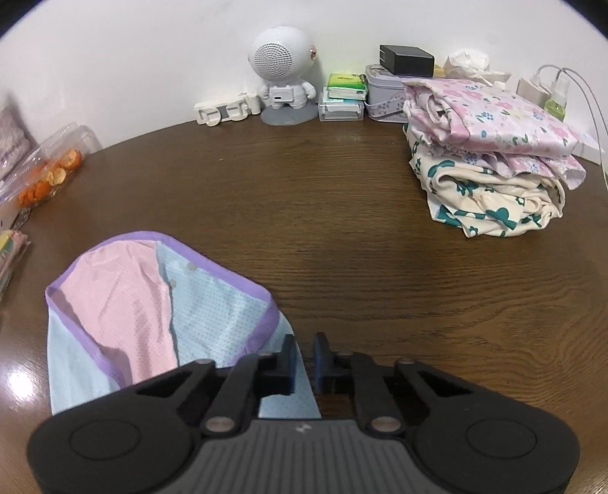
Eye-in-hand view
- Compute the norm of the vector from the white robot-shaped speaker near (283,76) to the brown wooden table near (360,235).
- 9.2 inches
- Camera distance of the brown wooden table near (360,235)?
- 8.5 inches
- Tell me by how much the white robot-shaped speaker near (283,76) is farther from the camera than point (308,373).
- 4.6 inches
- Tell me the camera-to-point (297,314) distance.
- 7.4 inches
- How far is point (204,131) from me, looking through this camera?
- 13.9 inches
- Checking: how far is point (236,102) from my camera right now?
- 13.2 inches
